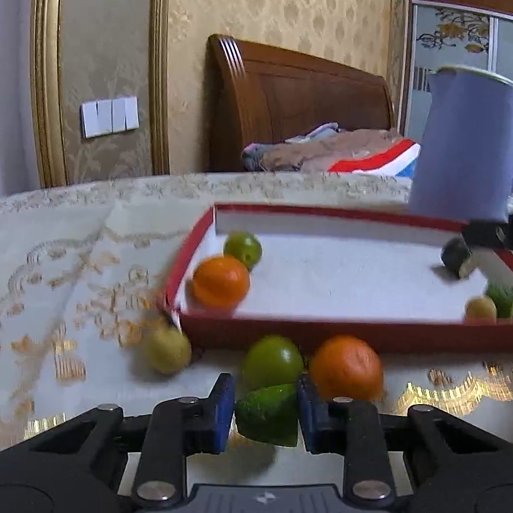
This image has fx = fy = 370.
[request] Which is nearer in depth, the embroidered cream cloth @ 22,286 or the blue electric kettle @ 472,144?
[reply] embroidered cream cloth
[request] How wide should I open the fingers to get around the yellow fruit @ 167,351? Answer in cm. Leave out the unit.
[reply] 3
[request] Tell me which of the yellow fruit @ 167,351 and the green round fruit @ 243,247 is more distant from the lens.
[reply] green round fruit
